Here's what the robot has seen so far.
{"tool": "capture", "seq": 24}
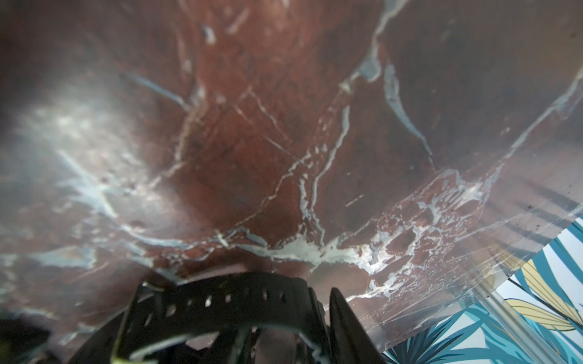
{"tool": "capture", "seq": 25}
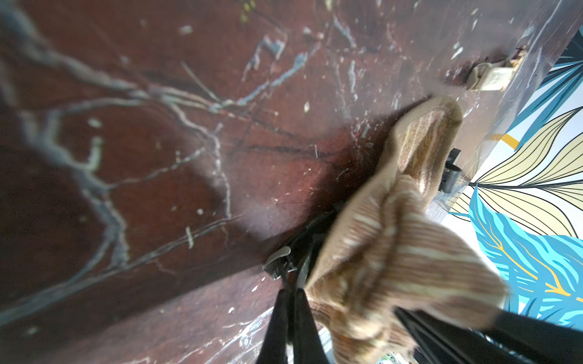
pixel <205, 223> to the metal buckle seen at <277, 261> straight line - 5 cm.
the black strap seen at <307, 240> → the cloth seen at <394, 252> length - 4 cm.
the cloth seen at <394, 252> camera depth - 9 cm.
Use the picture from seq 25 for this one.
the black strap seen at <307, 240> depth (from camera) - 11 cm.
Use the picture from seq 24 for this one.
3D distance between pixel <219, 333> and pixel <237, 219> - 4 cm.
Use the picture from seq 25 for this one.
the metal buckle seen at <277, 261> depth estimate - 10 cm.
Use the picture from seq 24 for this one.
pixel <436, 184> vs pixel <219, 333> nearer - Pixel <219, 333>.
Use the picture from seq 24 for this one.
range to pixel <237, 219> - 7 cm.
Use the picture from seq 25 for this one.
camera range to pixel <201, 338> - 10 cm.
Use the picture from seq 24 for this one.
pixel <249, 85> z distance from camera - 5 cm.
